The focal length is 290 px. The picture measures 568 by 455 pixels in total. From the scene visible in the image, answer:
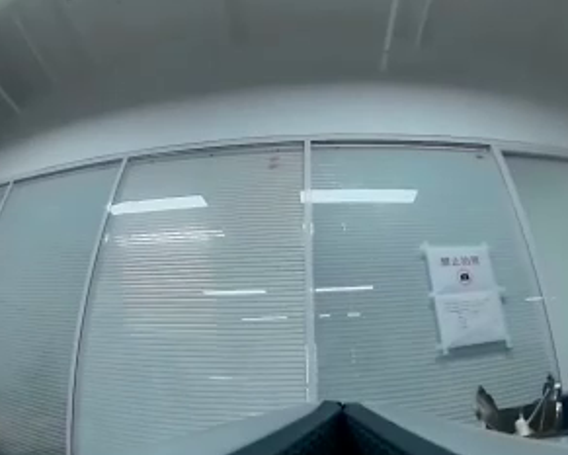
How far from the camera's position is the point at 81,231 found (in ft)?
5.050

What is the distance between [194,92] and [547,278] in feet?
7.929

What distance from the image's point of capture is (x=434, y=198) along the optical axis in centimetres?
136.5

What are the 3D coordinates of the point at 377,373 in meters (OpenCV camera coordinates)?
(0.350, 0.568, 1.012)

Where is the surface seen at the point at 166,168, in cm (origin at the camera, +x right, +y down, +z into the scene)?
(-66.3, -33.3, 166.2)

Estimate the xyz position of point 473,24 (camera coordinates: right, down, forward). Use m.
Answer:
(1.462, -1.738, 1.884)

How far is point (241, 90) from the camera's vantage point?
6.325 feet

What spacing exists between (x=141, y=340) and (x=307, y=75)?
1.861 meters

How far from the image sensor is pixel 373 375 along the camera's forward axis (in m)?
1.010

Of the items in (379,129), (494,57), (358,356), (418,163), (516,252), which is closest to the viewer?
(358,356)

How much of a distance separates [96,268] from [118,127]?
3.367 ft

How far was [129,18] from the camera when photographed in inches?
82.01

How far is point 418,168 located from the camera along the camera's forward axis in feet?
4.812

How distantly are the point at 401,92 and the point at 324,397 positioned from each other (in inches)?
72.34

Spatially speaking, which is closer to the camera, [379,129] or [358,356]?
[358,356]

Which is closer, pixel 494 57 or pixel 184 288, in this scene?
pixel 184 288

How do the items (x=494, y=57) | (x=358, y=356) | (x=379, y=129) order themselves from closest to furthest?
(x=358, y=356)
(x=379, y=129)
(x=494, y=57)

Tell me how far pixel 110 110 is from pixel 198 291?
1.649 metres

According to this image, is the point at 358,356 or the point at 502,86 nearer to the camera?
the point at 358,356

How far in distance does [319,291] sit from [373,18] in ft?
7.069

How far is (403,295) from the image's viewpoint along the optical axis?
114.9 centimetres

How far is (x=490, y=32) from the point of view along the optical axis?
1939mm

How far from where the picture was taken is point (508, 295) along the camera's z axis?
3.519ft
